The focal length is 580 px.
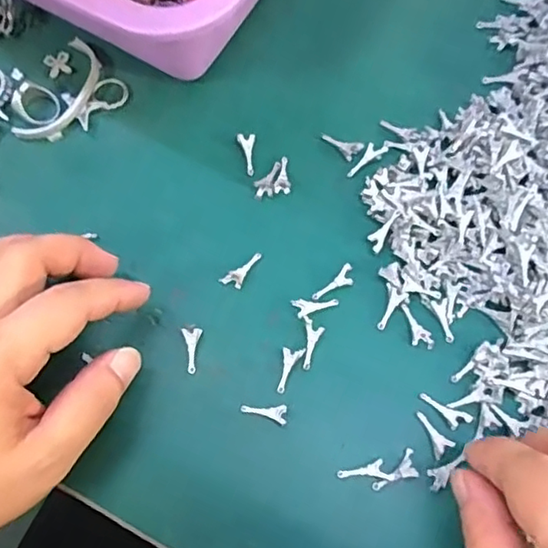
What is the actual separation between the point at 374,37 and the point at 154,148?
0.470 feet

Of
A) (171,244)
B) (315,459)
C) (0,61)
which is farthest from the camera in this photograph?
(0,61)

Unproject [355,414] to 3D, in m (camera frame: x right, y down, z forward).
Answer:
(0.037, 0.064, 0.264)

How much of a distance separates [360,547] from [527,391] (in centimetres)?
10.1

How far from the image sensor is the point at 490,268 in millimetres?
277

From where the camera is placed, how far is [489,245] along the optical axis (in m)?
0.280

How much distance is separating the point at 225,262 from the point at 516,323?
141 millimetres

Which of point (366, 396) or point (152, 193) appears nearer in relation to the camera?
point (366, 396)

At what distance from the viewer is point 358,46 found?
33.5 cm

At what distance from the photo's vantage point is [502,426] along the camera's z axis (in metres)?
0.255

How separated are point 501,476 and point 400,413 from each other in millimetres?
64

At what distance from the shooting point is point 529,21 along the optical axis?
12.77 inches

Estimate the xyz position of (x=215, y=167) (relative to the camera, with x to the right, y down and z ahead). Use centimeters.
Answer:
(-3.1, -5.5, 30.3)

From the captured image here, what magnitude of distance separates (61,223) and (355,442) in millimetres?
180

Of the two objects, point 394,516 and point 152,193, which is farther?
point 152,193

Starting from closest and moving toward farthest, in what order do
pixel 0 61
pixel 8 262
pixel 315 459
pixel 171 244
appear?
1. pixel 8 262
2. pixel 315 459
3. pixel 171 244
4. pixel 0 61

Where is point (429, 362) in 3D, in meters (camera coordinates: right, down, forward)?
(0.073, 0.041, 0.272)

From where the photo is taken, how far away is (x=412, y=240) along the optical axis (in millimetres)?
283

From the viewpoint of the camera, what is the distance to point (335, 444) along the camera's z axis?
259 millimetres

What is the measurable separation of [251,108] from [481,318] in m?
0.161

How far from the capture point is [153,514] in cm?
25.0

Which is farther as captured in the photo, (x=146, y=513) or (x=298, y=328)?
(x=298, y=328)

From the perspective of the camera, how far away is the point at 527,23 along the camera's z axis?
1.066 feet
